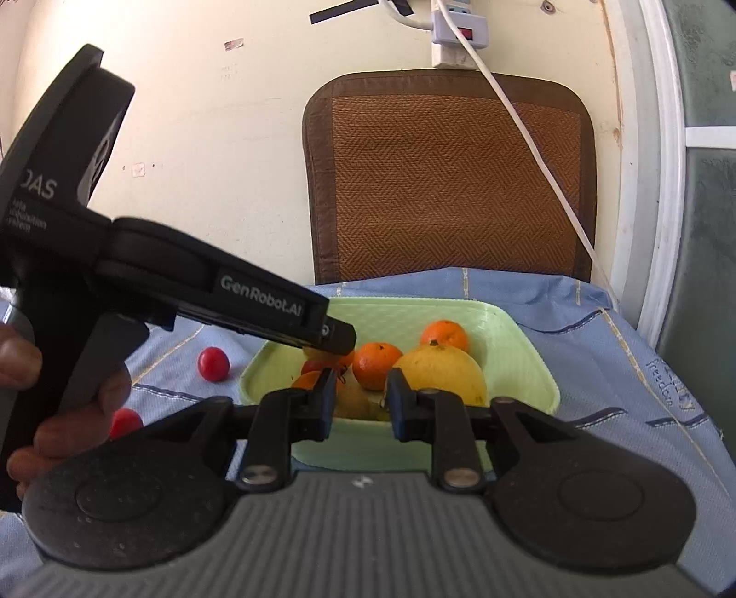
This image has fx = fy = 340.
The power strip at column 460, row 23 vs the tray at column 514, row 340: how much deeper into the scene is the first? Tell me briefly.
Close to 5.4 centimeters.
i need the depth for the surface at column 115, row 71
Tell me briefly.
Looks like 40.8 centimeters.
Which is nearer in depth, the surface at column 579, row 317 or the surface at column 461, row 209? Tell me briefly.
Closer: the surface at column 579, row 317
